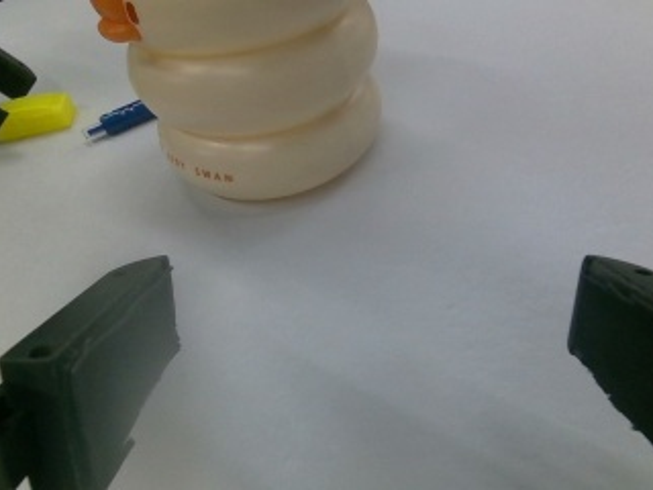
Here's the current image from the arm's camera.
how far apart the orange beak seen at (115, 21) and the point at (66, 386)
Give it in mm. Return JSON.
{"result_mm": 122}
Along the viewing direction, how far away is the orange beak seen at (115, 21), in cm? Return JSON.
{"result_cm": 13.7}
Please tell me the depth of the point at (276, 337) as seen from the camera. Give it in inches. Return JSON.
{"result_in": 5.8}
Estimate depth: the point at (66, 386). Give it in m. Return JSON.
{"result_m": 0.058}
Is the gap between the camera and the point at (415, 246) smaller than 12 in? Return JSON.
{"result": true}
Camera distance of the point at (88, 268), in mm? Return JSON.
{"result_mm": 180}
